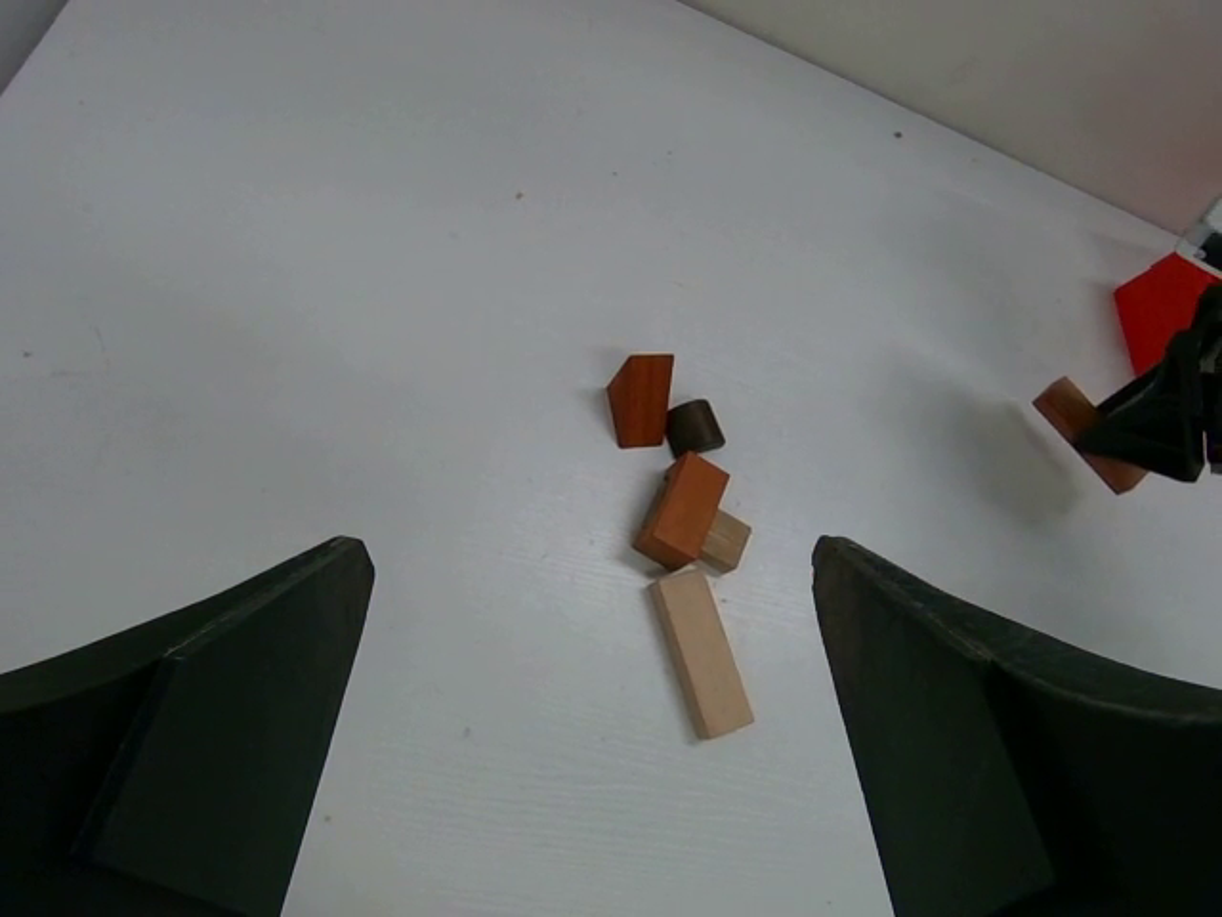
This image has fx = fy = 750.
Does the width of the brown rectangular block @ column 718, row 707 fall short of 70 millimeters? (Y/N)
Y
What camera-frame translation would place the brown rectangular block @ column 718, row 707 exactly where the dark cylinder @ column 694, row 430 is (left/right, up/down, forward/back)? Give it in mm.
8 left; 152 up; 54 forward
